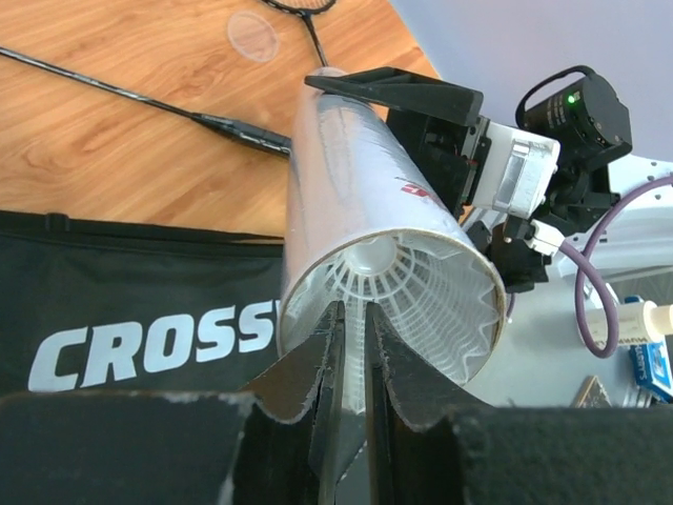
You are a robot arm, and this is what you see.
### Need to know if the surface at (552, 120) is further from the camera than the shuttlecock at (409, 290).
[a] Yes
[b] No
a

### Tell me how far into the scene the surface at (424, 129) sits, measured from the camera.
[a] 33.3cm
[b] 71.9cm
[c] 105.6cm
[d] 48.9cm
a

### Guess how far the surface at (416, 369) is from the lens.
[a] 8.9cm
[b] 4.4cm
a

